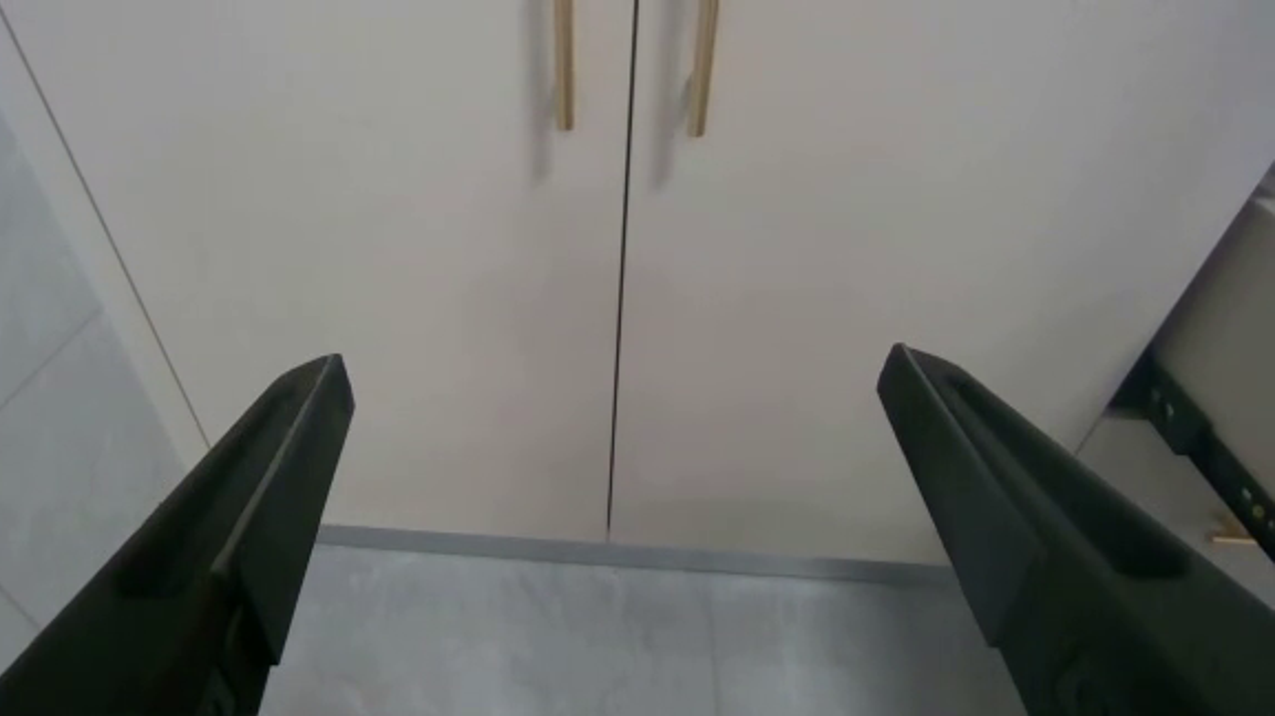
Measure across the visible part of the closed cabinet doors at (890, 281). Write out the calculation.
Real span ≈ 41.7 cm
Opposite edges: (628, 281), (1187, 281)
Span in the image = 1187 − 628 = 559 px
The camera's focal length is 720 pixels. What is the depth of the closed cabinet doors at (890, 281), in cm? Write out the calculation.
Distance = focal length × real span / span in the image = 720 × 41.7 / 559 = 53.7 cm
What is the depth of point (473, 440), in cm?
69.3
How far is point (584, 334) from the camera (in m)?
0.598
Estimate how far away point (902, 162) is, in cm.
47.9
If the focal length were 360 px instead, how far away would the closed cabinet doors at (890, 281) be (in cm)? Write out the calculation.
Distance = focal length × real span / span in the image = 360 × 41.7 / 559 = 26.9 cm
